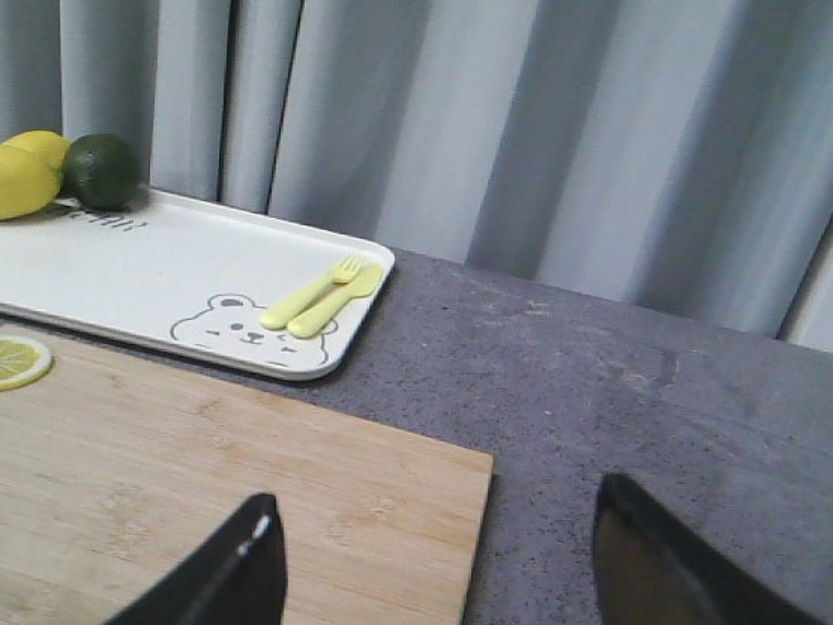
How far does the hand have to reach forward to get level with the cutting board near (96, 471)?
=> Approximately 22.9 cm.
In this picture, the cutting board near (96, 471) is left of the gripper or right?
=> Left.
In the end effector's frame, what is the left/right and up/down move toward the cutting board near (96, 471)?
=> Left 17.3 cm, down 12.4 cm.
